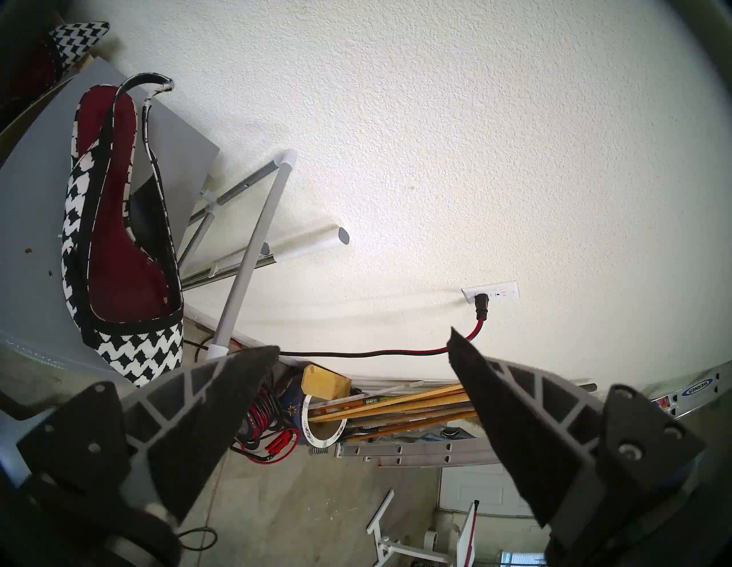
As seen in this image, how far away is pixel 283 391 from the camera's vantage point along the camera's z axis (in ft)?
4.308

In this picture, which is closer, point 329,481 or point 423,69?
point 423,69

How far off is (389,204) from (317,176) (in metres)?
0.116

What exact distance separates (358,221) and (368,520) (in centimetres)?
254.9

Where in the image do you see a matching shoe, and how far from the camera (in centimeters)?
(118, 238), 18.9 centimeters

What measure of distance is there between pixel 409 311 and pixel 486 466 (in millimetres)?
3692

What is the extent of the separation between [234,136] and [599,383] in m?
1.517

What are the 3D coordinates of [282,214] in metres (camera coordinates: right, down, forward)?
(-0.141, -0.113, 0.485)

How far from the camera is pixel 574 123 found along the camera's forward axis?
27.4 centimetres

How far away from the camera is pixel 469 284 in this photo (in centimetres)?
57.6

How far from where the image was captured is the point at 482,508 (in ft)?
9.509

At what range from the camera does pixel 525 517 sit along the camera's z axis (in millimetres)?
2591

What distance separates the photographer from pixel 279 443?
1.089 metres

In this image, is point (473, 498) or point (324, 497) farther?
point (473, 498)

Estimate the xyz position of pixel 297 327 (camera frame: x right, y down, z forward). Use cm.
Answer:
(-22.1, 16.7, 94.2)

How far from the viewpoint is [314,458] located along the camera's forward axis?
5.376 ft

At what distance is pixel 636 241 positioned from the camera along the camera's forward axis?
1.300ft

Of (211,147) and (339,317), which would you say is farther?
(339,317)
